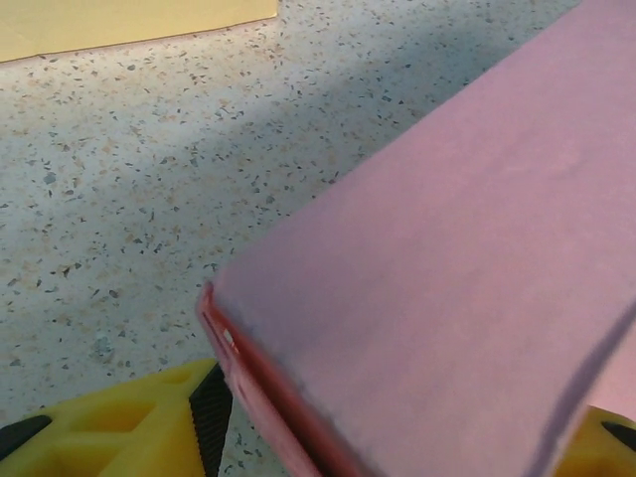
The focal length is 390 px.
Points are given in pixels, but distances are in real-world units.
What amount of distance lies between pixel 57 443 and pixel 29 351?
91 millimetres

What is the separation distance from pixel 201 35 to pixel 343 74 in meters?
0.07

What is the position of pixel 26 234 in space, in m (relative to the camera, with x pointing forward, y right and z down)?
(0.140, -0.107, -0.001)

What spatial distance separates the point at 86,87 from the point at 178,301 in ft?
0.34

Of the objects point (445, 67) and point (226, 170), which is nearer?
point (226, 170)

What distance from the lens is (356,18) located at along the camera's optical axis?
0.699ft

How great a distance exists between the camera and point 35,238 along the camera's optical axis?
0.459 ft

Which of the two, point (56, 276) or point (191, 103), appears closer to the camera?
point (56, 276)

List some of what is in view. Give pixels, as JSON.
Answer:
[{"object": "folded pink wall", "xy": [447, 278]}]

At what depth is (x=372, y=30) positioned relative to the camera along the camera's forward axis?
0.21 m

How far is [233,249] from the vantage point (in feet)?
0.50

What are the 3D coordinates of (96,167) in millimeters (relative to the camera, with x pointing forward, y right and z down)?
(154, -89, -28)

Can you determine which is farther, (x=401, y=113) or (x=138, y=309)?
(x=401, y=113)

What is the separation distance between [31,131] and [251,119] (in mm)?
89

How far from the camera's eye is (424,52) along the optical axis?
0.21 meters

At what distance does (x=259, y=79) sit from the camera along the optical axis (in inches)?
7.30

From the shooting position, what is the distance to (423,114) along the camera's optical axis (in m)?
0.20

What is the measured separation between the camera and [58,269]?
0.451ft
